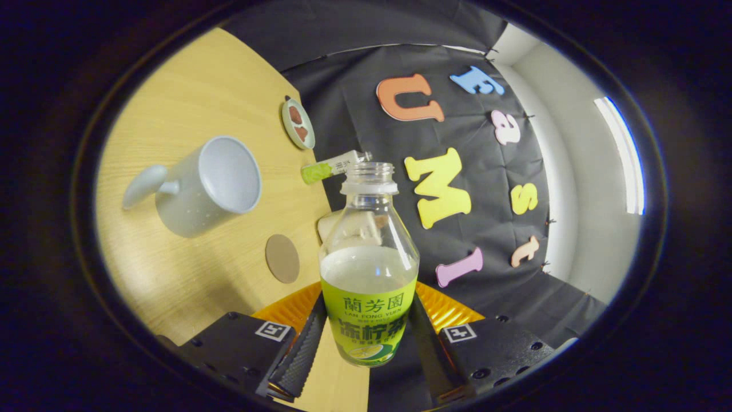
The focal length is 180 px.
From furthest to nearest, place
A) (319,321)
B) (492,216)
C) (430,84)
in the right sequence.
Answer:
(492,216) > (430,84) > (319,321)

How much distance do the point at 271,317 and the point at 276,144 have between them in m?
0.487

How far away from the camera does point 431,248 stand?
843 mm

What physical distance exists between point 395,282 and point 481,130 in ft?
3.414

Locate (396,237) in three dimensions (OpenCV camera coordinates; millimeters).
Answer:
(14, 17, 100)

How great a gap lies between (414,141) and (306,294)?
2.620 feet

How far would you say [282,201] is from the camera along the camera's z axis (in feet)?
1.280

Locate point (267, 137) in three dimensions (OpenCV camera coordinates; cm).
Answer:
(-26.7, -21.4, 38.7)

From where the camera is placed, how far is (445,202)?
0.823 metres

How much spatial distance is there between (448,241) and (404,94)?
845 mm

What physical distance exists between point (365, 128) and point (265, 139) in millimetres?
457

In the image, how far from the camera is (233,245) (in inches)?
8.12

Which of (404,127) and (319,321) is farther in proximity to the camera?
(404,127)

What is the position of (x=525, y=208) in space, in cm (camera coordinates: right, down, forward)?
(97.4, -1.4, 85.6)

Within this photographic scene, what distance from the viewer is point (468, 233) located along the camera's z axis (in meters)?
0.854

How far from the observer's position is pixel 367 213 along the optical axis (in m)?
0.102

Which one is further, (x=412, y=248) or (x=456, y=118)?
(x=456, y=118)

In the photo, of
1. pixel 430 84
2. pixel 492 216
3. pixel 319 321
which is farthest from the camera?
pixel 492 216

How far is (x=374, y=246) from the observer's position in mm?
96

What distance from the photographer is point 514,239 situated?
2.840 feet

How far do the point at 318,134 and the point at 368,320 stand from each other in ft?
2.572

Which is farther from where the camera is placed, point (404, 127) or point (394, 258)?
point (404, 127)

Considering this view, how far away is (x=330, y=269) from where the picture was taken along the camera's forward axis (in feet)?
0.315
